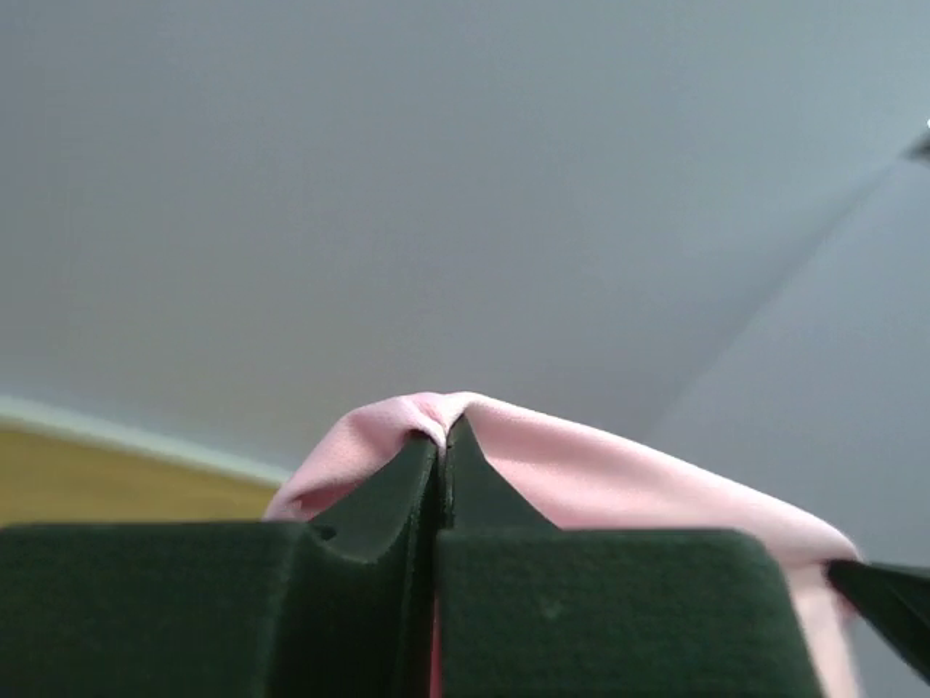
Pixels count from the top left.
L/R of the pink fabric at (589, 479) w.r.t. gripper ... Right
depth reading for the pink fabric ... 8 inches
